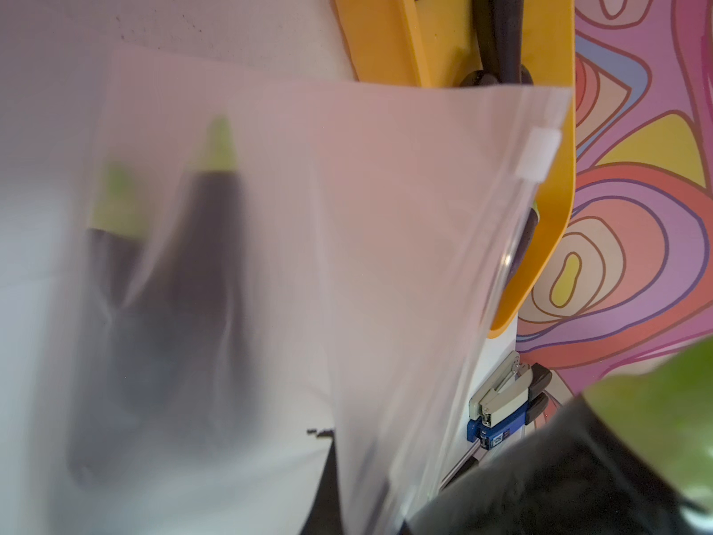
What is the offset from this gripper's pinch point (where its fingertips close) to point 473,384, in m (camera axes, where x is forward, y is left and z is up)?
(0.341, -0.170, -0.109)

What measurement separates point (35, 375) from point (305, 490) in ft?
0.667

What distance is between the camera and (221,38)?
156 millimetres

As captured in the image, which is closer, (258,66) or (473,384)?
(258,66)

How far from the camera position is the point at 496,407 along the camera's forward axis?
42.8 centimetres

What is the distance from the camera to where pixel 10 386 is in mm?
123

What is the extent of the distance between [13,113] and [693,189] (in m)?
0.621

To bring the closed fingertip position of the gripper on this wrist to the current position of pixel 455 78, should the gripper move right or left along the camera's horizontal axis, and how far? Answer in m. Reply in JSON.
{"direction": "right", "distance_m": 0.099}

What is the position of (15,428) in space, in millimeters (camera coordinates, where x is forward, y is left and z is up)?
(127, 148, -65)

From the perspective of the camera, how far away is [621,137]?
42.1cm

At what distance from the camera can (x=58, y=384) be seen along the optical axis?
0.133 m

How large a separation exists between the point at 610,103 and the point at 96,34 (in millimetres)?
566

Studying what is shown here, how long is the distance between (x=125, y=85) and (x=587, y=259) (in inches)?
23.23

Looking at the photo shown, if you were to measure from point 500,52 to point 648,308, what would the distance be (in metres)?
0.406

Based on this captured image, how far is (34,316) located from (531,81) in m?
0.428

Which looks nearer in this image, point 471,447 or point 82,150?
point 82,150

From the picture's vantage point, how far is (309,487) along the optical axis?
0.253m

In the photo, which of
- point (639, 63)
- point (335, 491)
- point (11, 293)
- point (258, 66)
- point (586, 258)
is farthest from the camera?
point (586, 258)

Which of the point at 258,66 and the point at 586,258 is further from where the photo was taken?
the point at 586,258

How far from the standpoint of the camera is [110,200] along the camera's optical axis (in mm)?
136

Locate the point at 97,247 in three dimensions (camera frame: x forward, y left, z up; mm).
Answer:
(135, 120, 9)

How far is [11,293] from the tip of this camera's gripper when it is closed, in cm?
14.7

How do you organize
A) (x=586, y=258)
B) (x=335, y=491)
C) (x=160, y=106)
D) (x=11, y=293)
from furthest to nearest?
(x=586, y=258), (x=160, y=106), (x=11, y=293), (x=335, y=491)

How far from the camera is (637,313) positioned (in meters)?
0.449

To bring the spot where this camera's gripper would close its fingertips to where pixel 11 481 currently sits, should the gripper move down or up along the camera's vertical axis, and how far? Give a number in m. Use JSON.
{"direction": "down", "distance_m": 0.039}

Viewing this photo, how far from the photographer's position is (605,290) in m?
0.473

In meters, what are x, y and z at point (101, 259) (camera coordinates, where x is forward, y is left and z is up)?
(0.136, 0.119, 0.003)
